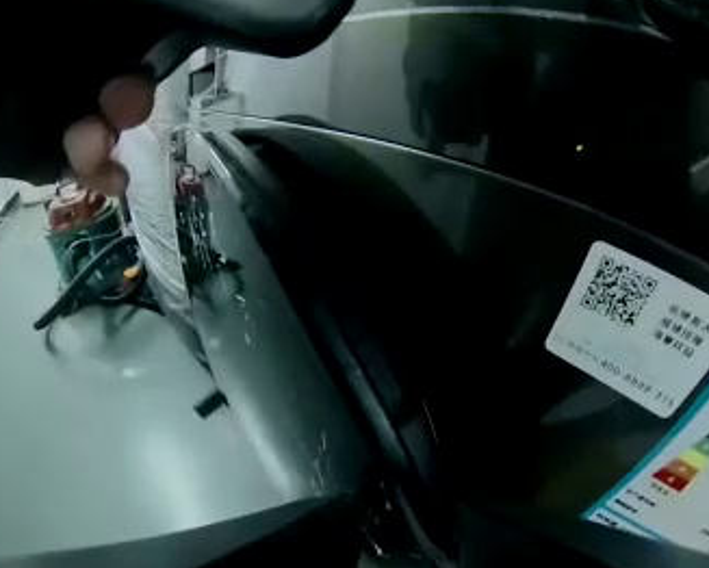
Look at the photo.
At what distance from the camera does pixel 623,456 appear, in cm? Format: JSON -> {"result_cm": 6.6}
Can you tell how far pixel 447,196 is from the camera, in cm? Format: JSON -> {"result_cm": 9.7}
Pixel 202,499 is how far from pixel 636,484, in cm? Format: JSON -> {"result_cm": 83.7}
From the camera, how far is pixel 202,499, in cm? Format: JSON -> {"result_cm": 63.3}
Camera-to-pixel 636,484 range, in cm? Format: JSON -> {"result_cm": 6.3}
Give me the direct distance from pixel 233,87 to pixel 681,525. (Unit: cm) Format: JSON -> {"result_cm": 31.1}
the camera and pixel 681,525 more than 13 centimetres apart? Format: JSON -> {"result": false}
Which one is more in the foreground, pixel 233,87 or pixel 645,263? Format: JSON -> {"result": "pixel 645,263"}
